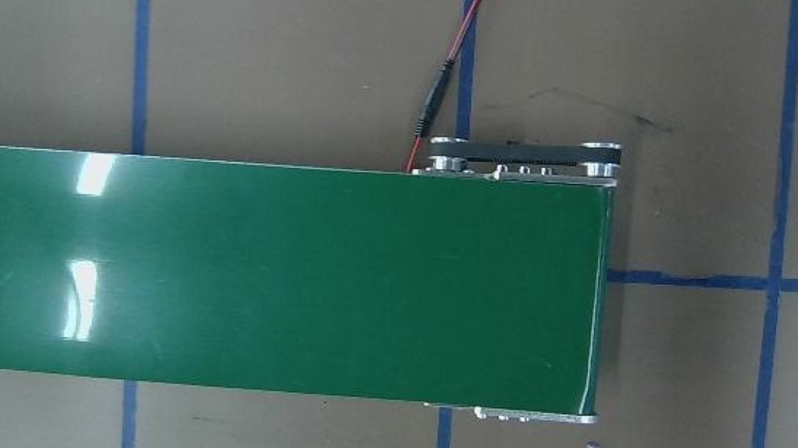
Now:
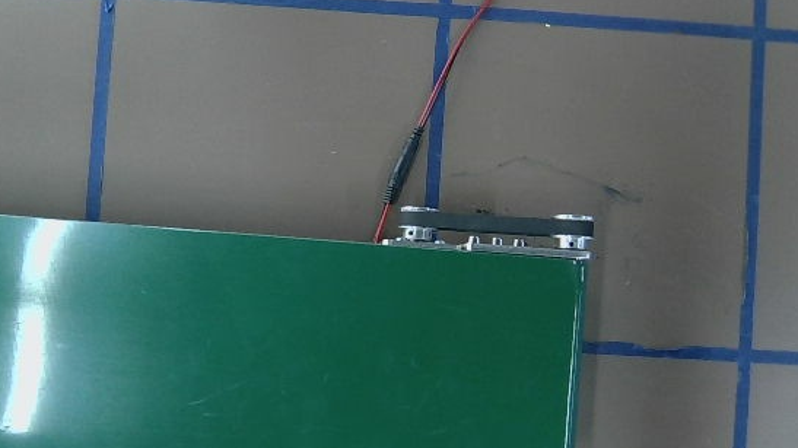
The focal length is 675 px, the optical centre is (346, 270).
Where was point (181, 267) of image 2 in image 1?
[221, 198]
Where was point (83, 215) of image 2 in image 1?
[129, 149]
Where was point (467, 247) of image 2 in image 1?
[495, 176]
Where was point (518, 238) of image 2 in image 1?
[546, 167]
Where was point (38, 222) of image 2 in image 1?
[87, 156]
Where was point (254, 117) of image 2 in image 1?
[288, 53]
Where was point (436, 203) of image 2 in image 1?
[467, 134]
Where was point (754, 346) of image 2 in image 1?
[784, 275]
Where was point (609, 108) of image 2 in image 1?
[642, 36]
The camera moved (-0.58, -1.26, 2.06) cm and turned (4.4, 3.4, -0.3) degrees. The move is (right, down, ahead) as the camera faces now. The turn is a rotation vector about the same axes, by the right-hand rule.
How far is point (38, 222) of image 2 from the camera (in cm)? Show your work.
In image 1: (87, 156)
Lens distortion: small
With the camera's turn undone = (87, 156) rotated by (-4.4, -3.4, 0.3) degrees = (43, 205)
Shift in y = 205 − 222 = -17 px
Pixels from centre = 205 − 270 = -65 px
Depth = (focal length × move down − pixels from centre × move ahead) ÷ shift = (675 × (-1.26) − (-65) × 2.06) ÷ (-17) = (-850.5 − (-133.9)) ÷ (-17) = -716.6 ÷ (-17) = 42.2 cm
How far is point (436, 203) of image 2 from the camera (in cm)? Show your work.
In image 1: (467, 134)
Lens distortion: small
With the camera's turn undone = (467, 134) rotated by (-4.4, -3.4, 0.3) degrees = (425, 189)
Shift in y = 189 − 203 = -14 px
Pixels from centre = 189 − 270 = -81 px
Depth = (focal length × move down − pixels from centre × move ahead) ÷ shift = (675 × (-1.26) − (-81) × 2.06) ÷ (-14) = (-850.5 − (-166.86)) ÷ (-14) = -683.64 ÷ (-14) = 48.8 cm
